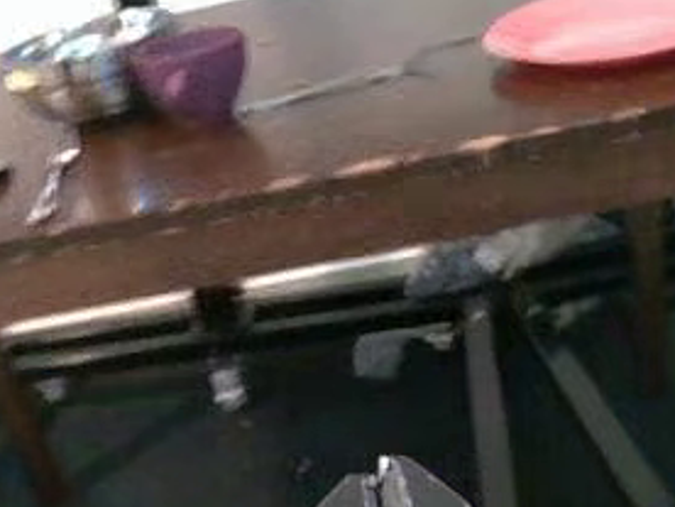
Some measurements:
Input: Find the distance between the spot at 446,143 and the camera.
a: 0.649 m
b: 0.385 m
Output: a
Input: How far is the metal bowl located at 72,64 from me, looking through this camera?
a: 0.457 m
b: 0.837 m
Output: b
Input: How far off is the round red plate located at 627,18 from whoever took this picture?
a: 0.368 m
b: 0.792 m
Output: b
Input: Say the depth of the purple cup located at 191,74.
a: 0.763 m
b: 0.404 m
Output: a
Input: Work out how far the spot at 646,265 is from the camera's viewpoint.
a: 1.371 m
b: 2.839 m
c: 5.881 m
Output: a
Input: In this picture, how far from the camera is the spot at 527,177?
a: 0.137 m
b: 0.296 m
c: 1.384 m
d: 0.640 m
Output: d
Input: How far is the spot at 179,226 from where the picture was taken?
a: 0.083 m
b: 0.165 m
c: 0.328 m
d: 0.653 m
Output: d
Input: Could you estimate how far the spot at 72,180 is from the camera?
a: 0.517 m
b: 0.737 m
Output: b
